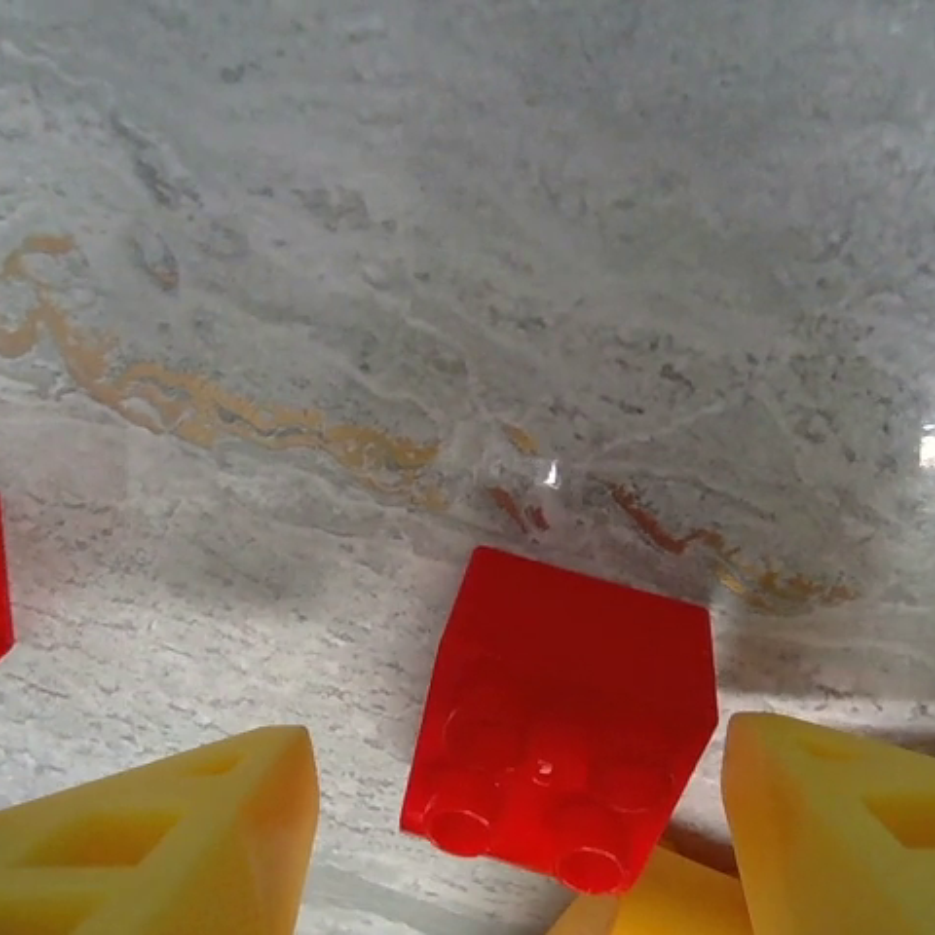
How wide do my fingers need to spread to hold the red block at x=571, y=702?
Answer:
approximately 0.032 m
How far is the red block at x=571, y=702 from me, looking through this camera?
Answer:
approximately 0.085 m
